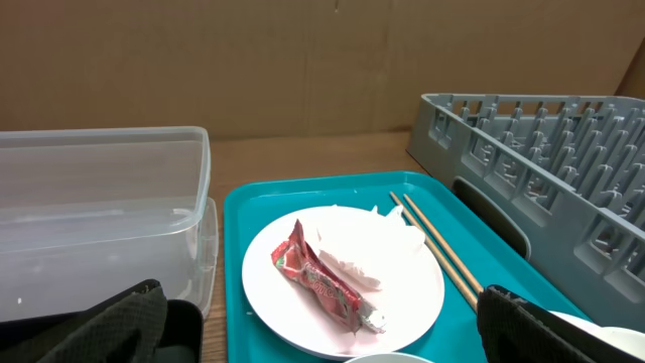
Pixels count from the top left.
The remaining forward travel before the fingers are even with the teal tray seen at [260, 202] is 30.1 cm.
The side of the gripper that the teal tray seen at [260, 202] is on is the left.
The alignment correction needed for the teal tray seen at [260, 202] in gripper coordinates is 8.2 cm left and 13.8 cm down.
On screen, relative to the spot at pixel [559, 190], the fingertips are lower.
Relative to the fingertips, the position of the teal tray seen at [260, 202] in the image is higher.
